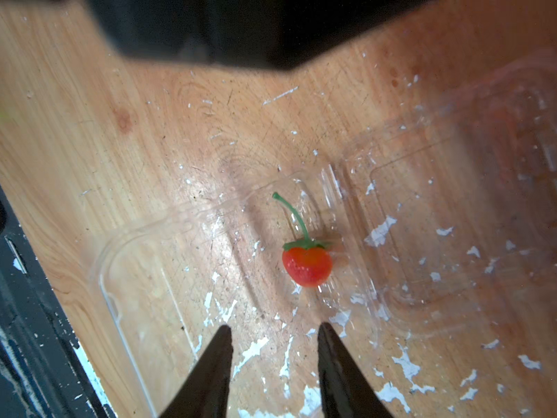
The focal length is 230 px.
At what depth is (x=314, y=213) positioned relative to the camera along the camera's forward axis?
0.138 meters

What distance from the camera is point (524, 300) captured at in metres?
0.126

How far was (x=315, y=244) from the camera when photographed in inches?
5.51

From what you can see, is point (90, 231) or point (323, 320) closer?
point (323, 320)

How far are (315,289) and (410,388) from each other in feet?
0.254

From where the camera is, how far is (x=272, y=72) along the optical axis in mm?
134

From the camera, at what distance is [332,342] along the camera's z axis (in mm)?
82

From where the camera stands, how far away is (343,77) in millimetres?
128

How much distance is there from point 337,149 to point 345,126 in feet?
0.040

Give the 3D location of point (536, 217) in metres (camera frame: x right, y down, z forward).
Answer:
(0.132, 0.004, 0.121)

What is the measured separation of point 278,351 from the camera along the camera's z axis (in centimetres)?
15.1

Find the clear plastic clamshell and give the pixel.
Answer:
(122, 253)

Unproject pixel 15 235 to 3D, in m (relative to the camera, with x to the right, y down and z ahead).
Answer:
(-0.202, 0.019, 0.178)

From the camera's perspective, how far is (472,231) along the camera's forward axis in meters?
0.126

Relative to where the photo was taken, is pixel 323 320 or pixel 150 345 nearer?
pixel 323 320

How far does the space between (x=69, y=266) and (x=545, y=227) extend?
29.7 cm

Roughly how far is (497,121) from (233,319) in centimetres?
18.2
